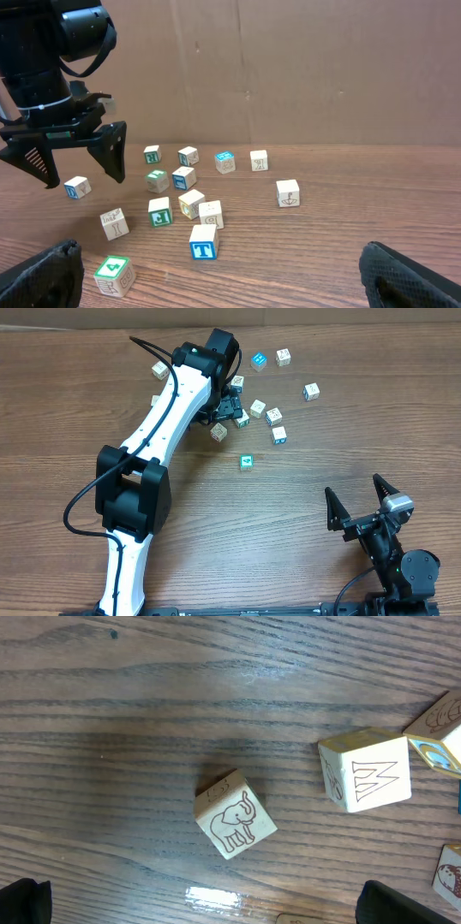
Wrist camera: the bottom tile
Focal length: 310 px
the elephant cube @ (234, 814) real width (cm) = 3.0
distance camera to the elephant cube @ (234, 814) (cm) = 14.8
